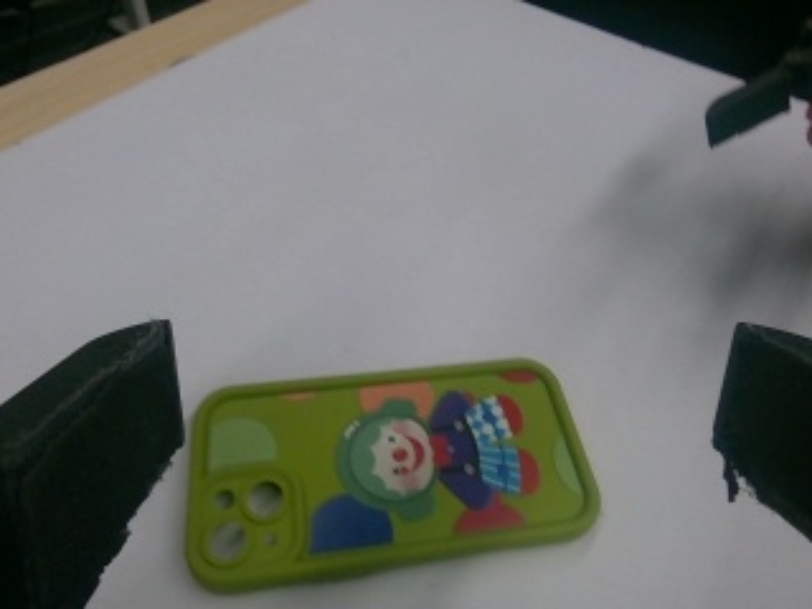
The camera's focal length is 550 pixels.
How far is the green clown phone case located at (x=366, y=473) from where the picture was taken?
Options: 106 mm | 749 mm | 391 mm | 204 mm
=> 204 mm
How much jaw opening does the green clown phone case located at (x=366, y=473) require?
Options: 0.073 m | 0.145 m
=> 0.073 m
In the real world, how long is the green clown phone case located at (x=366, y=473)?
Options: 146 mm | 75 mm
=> 146 mm
